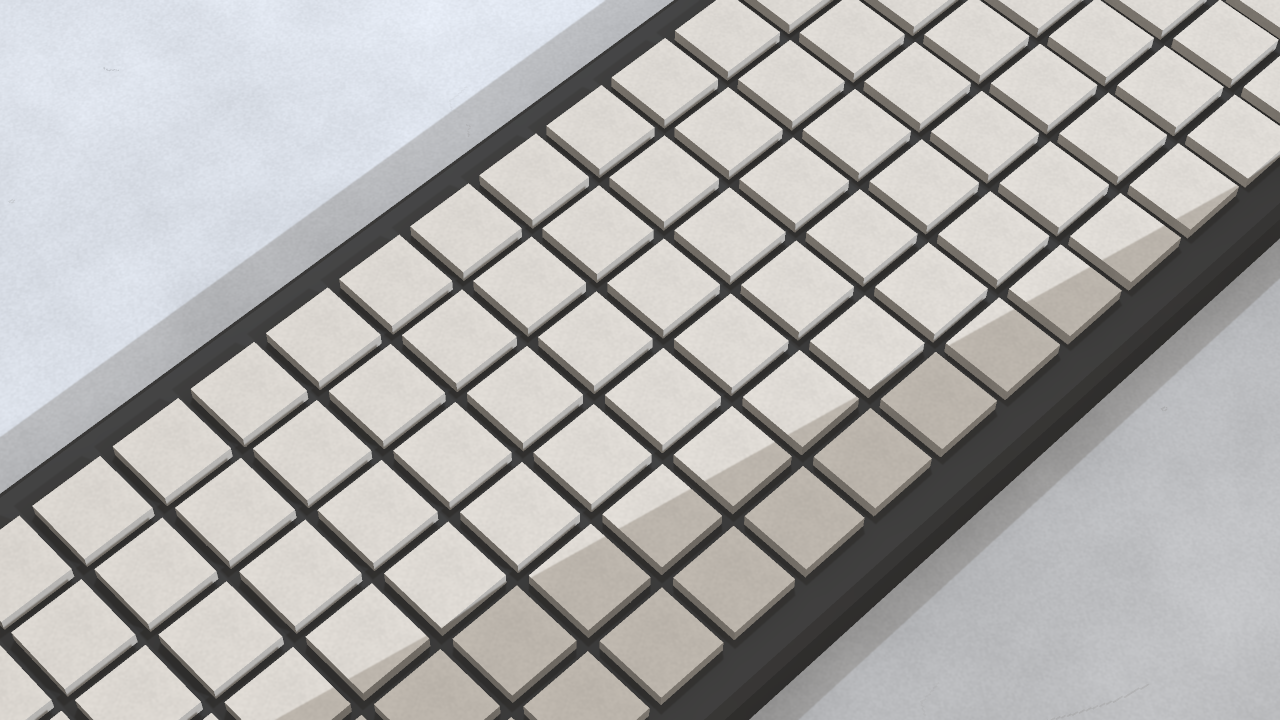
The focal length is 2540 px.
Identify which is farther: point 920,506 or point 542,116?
point 542,116

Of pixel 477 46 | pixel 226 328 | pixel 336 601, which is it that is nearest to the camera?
pixel 336 601

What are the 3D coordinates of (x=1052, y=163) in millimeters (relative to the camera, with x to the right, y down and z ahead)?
(86, -41, 528)

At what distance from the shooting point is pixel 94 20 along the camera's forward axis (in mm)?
569

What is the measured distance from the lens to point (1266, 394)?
0.52 metres

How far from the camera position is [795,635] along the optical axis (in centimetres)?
46.9

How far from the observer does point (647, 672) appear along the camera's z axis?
461 millimetres

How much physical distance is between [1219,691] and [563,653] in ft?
0.41

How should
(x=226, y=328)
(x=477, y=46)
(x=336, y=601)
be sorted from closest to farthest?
(x=336, y=601), (x=226, y=328), (x=477, y=46)

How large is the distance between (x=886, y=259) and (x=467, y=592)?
4.42 inches

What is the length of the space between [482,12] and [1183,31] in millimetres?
155

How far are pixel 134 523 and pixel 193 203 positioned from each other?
3.54 inches

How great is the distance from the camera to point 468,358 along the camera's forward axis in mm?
499

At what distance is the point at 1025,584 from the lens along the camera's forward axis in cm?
49.1

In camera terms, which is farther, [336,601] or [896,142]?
[896,142]

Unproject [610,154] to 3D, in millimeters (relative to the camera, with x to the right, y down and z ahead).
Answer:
(-6, -43, 528)

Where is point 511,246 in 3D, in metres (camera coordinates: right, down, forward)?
(-0.026, -0.023, 0.518)

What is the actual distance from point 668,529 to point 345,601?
0.202 feet

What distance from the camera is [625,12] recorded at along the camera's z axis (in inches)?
22.54

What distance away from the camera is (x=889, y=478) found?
1.590 feet

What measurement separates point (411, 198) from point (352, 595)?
93 millimetres

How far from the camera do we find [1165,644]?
0.48 m
